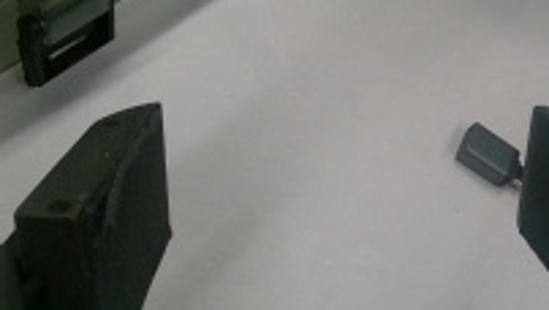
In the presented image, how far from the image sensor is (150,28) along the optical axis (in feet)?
0.598

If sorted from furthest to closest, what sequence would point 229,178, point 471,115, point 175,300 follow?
point 471,115, point 229,178, point 175,300

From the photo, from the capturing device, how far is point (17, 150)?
0.152 meters

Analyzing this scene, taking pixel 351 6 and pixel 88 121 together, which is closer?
pixel 88 121

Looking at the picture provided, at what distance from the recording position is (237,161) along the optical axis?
0.559 ft

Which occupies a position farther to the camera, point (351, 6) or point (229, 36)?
point (351, 6)

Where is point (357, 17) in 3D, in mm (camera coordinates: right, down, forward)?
(30, -50, 213)

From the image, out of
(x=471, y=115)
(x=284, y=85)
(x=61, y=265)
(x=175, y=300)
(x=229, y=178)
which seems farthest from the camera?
(x=471, y=115)

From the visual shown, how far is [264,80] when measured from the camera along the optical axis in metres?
0.187

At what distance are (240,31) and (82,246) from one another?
0.136 m

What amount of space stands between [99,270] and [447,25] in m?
0.190

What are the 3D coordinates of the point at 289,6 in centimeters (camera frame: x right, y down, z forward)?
(0.5, -5.2, 20.5)

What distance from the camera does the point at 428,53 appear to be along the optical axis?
0.709 feet

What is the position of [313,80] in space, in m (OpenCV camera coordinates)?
(0.013, -0.025, 0.193)

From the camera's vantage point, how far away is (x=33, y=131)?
0.509 ft

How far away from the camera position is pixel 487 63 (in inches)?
8.82

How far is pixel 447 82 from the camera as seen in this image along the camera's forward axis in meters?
0.212

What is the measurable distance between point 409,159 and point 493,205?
3.2 centimetres

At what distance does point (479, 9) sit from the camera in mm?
238

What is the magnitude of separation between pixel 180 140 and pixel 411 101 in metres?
0.082

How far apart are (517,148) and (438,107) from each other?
0.032m

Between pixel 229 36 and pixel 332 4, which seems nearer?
pixel 229 36
